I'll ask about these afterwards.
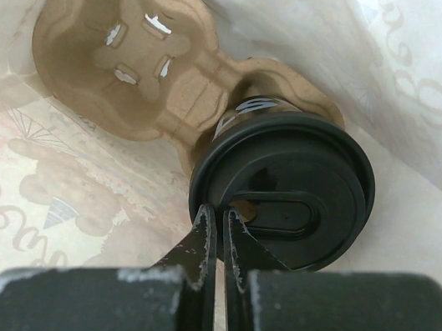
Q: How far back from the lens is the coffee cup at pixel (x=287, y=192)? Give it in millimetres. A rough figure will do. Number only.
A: 139
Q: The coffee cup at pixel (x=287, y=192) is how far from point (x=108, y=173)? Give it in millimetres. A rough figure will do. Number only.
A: 114
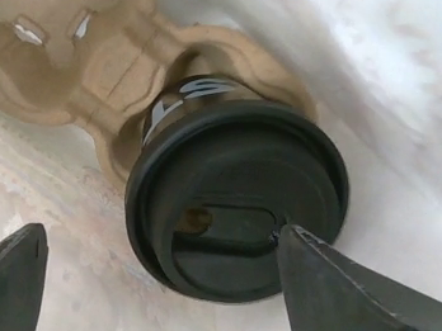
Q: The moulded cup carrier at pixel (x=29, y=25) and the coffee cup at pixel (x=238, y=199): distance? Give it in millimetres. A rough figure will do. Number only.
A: 139
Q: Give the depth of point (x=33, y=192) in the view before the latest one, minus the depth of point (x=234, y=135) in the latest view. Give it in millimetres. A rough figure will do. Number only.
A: -33
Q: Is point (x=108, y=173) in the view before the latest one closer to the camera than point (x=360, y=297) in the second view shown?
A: no
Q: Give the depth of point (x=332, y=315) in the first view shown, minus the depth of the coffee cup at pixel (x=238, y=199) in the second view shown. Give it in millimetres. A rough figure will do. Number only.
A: -151
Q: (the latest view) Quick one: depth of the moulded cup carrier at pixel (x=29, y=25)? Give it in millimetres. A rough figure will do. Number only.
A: 235
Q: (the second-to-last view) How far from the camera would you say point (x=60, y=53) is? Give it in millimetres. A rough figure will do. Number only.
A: 207
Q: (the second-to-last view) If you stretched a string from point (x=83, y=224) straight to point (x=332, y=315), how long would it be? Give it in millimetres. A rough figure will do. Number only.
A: 143
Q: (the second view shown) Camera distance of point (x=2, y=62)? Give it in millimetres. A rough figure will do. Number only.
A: 240
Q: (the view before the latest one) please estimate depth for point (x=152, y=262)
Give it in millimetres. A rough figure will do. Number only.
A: 159
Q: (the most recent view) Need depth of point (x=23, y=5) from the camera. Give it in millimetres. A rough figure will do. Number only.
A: 233
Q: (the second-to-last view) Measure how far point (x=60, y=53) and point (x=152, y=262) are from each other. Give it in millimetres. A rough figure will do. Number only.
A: 145
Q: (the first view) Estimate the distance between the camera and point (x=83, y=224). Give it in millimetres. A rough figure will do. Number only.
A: 152
